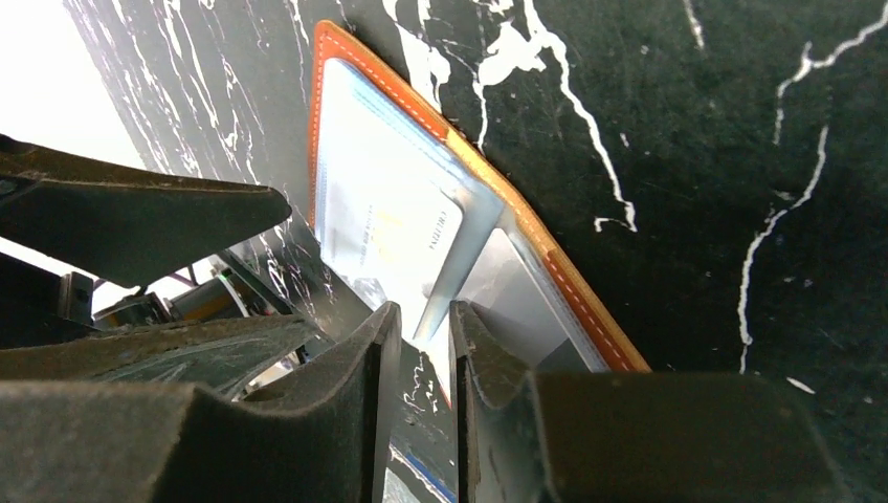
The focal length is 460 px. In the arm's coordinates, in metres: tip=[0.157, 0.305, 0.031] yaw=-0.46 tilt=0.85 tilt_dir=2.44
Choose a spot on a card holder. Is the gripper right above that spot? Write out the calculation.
Card holder: at (433, 235)
Where the gripper would land: (439, 298)
Offset right in the image: about -0.003 m
Offset up in the image: about 0.025 m
Image right, in the arm's axes = (cos(yaw), sin(yaw)) = (cos(-0.46), sin(-0.46)) = (0.896, -0.444)
Image up, in the arm's axes = (-sin(yaw), cos(yaw)) = (0.444, 0.896)
Move = offset right * image right + offset up * image up = -0.003 * (0.896, -0.444) + 0.025 * (0.444, 0.896) = (0.008, 0.024) m
New position = tip + move = (0.157, 0.305) + (0.008, 0.024) = (0.165, 0.329) m
Length of the move = sqrt(0.008^2 + 0.024^2) = 0.025 m
Lined up (within 0.02 m)? 0.025 >= 0.02, so no
